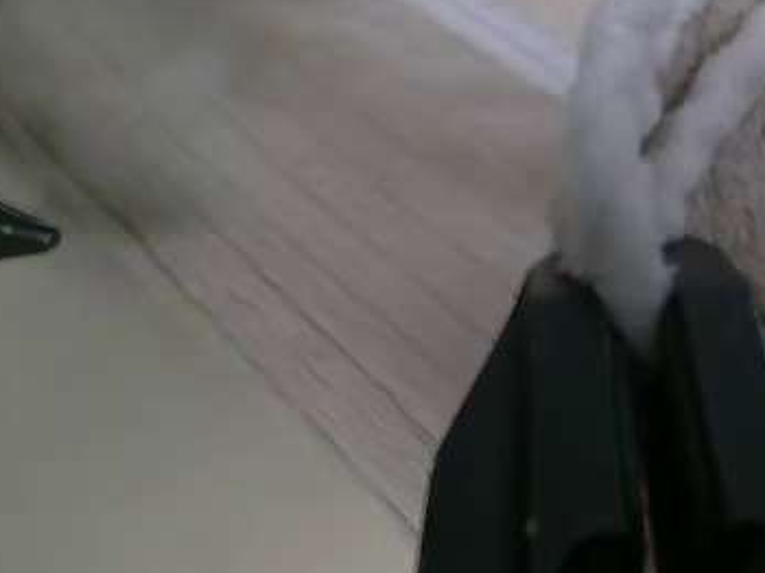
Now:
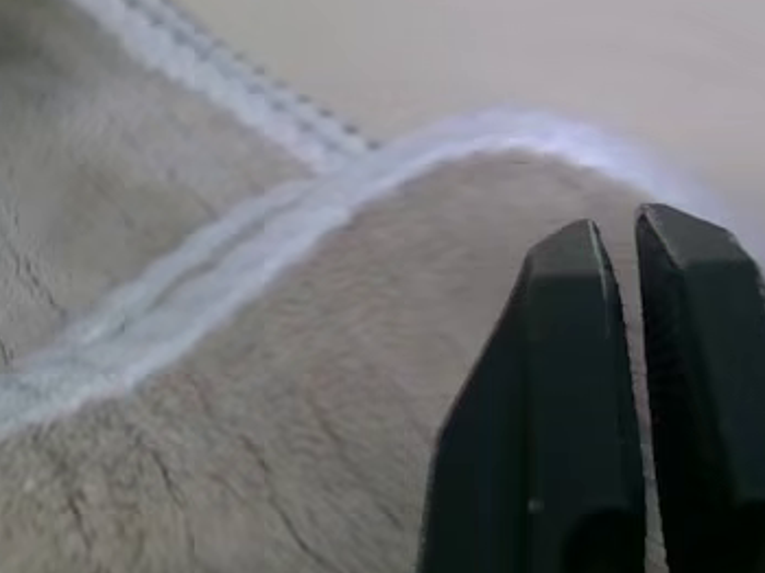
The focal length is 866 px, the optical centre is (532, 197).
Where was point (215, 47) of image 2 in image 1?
out of view
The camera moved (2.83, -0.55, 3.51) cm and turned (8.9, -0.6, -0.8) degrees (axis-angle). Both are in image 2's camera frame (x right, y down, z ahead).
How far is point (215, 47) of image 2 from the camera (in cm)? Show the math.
Same point in image 1: out of view, so can't triangulate
Depth by eye ≈ 22.0 cm
